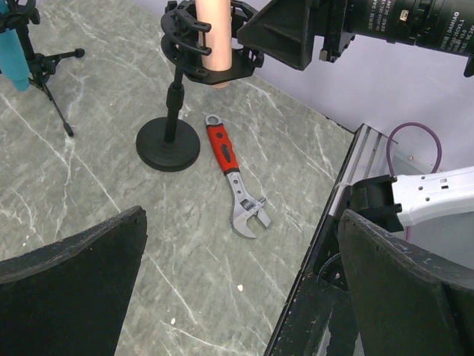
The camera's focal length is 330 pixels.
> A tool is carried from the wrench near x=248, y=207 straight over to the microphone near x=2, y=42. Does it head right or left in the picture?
left
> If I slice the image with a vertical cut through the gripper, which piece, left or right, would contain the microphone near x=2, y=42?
left
